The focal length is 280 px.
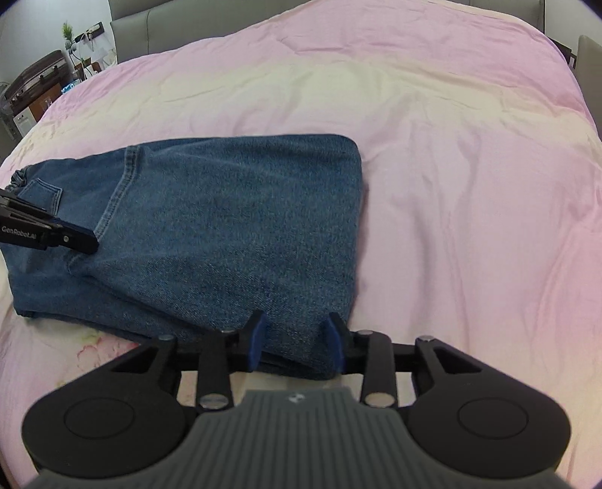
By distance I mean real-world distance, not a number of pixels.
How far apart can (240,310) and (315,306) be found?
4.0 centimetres

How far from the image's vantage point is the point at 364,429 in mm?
48

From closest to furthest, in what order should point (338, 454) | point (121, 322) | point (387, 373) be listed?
point (338, 454) → point (387, 373) → point (121, 322)

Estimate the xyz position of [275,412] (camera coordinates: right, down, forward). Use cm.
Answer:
(-0.6, 3.4, 5.3)

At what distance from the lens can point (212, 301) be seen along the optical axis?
0.149 m

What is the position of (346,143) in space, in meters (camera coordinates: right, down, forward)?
(0.036, -0.087, 0.210)

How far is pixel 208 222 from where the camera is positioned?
7.12 inches

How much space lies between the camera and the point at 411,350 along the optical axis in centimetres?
8.7

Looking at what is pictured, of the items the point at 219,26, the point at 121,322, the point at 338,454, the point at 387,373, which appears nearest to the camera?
the point at 338,454

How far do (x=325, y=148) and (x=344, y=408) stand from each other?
190mm

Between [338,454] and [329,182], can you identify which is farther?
[329,182]

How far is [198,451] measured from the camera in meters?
0.041

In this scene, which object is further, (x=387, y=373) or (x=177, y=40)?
(x=177, y=40)

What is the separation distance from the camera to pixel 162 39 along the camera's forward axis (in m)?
0.792

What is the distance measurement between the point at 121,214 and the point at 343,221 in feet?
0.605

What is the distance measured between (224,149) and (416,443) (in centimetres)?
25.0

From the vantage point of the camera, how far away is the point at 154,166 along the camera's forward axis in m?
0.228

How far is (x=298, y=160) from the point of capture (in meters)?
0.208

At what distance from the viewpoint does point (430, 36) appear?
0.368 m

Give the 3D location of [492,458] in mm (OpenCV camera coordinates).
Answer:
(37, 39, 33)

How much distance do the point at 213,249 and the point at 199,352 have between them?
92 millimetres

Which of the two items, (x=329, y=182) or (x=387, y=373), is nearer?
(x=387, y=373)

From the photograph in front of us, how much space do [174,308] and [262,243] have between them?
0.065m
